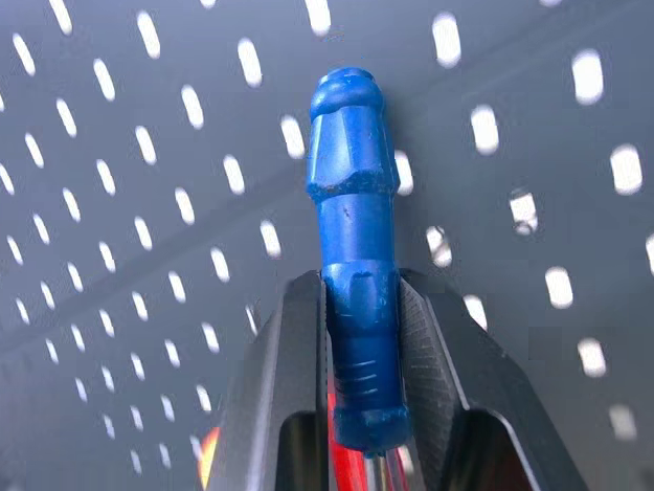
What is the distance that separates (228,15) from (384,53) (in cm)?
4.7

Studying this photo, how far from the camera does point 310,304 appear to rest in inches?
3.02

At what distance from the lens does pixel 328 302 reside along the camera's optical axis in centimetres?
9.2

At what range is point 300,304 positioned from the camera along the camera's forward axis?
77mm

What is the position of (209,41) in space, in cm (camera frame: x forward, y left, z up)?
(12.1, 3.5, 6.1)

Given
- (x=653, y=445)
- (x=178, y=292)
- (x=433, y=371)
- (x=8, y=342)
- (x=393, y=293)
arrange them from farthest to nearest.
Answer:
(x=8, y=342), (x=178, y=292), (x=653, y=445), (x=393, y=293), (x=433, y=371)

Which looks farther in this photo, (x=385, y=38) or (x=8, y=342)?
(x=8, y=342)

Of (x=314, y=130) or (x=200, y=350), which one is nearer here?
(x=314, y=130)

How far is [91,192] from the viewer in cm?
15.1

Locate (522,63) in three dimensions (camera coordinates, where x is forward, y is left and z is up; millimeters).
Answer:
(98, -47, 44)

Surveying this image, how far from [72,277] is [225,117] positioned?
0.320 ft

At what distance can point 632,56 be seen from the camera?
9.0 cm

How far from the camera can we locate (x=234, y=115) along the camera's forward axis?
0.126m

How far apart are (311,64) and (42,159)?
11.1 centimetres

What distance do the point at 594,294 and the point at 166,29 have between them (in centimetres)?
14.4

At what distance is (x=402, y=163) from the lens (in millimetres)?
115

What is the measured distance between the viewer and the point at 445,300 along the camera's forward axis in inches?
3.03

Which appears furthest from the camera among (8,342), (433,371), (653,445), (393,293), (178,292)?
(8,342)

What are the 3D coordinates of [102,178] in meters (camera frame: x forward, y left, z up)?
(0.148, 0.081, 0.024)

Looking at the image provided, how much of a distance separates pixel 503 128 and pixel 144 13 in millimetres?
110

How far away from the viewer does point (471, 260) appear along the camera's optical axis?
0.116 meters

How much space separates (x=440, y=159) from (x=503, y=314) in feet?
0.157

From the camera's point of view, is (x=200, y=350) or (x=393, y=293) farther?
(x=200, y=350)
